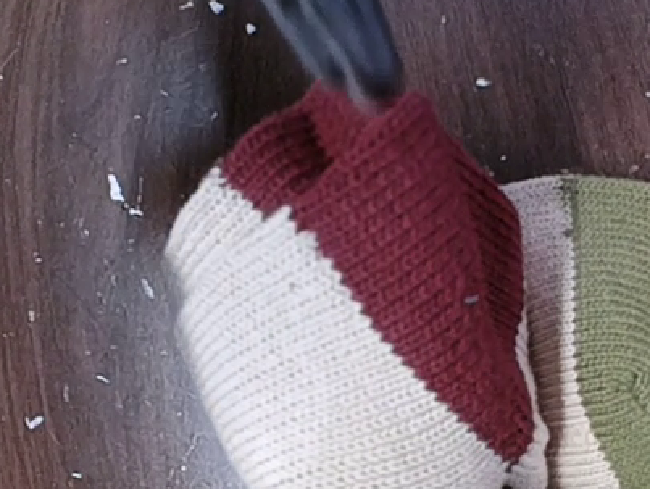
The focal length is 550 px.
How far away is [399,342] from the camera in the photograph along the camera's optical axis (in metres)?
0.069

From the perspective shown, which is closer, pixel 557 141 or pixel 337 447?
pixel 337 447

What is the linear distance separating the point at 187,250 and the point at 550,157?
0.075 m

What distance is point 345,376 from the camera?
2.73 inches

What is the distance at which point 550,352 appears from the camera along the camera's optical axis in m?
0.089

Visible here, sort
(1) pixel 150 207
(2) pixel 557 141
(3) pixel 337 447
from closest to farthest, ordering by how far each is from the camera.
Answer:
1. (3) pixel 337 447
2. (2) pixel 557 141
3. (1) pixel 150 207

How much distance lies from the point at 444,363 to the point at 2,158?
0.162 m

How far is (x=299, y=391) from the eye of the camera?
0.231ft

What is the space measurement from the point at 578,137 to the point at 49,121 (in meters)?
0.151

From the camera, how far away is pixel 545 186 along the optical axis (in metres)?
0.097

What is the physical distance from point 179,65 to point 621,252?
0.389 ft

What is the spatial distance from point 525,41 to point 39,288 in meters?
0.147

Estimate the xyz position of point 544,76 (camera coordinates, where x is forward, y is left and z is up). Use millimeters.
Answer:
(108, -47, 36)

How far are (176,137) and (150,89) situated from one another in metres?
0.019

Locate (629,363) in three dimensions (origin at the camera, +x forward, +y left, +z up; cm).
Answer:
(8.5, -5.3, -2.2)

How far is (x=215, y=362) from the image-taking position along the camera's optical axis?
76 mm

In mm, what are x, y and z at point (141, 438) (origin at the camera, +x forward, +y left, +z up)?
(131, 48, -50)

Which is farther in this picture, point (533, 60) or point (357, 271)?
point (533, 60)

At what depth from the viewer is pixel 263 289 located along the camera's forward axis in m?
0.072

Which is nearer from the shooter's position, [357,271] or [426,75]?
[357,271]

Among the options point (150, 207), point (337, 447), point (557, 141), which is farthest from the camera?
point (150, 207)

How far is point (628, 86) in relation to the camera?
0.102 m

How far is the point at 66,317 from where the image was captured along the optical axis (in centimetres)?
14.4
